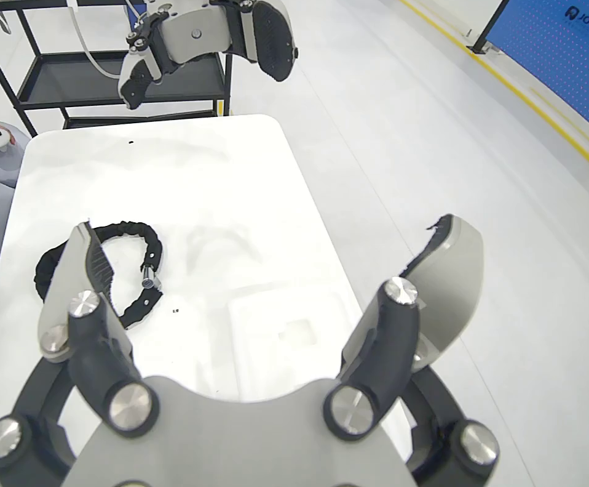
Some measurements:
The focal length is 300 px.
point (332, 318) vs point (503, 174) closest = point (332, 318)
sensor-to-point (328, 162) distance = 1478 mm
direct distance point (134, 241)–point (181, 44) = 380 mm
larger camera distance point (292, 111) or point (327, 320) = point (292, 111)
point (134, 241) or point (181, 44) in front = point (181, 44)
